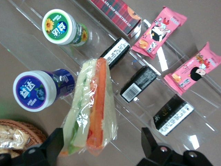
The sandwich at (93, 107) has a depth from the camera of 16 cm.
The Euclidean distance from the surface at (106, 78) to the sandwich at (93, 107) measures 5 cm.
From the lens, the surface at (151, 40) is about 29 cm away.
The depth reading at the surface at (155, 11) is 34 cm.
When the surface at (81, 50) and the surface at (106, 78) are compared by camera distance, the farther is the surface at (81, 50).
